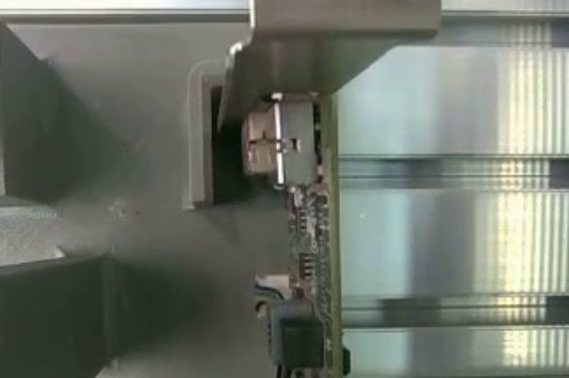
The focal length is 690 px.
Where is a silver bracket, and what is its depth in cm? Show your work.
Pixel: (328, 13)
Opposite edges: (251, 11), (429, 39)
Apparent span = √((429 - 251)² + (39 - 11)²) = 180 px
True span ≈ 1.8 cm
Distance from the camera = focal length · true span / apparent span = 690 · 1.8 / 180 = 6.9 cm
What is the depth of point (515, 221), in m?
0.196
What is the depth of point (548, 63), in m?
0.192
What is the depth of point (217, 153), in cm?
15.4
